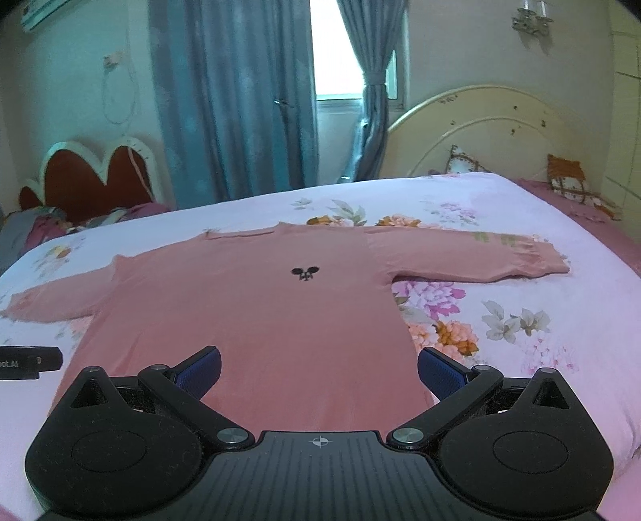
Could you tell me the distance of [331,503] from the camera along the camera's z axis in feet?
0.130

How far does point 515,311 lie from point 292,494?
427 millimetres

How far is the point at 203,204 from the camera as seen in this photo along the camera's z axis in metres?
1.526

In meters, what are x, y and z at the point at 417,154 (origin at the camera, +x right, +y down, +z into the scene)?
(0.523, -0.669, 1.479)

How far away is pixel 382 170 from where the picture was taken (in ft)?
4.990

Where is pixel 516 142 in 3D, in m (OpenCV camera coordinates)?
(1.188, -0.819, 1.400)

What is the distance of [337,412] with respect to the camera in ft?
0.898

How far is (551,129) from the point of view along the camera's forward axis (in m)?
1.334

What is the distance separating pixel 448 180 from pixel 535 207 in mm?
271

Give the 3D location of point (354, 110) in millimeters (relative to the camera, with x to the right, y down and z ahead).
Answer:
(176, -887, 1406)

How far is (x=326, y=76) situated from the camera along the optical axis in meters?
1.277

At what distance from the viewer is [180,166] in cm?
140.5

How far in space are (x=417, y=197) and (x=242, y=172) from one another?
1.082 meters

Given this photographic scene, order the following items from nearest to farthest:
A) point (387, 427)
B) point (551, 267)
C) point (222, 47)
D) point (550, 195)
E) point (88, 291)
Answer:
1. point (387, 427)
2. point (551, 267)
3. point (88, 291)
4. point (222, 47)
5. point (550, 195)

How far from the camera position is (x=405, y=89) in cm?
134.5

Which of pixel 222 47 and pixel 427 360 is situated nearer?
pixel 427 360

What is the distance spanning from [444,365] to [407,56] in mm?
1696

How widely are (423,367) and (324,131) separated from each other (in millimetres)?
1542

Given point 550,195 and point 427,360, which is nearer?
point 427,360

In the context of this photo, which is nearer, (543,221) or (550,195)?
(543,221)

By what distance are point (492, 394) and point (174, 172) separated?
5.613ft

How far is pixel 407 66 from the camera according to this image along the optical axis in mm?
1261

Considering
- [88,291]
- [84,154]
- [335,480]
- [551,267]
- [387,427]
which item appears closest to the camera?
[335,480]
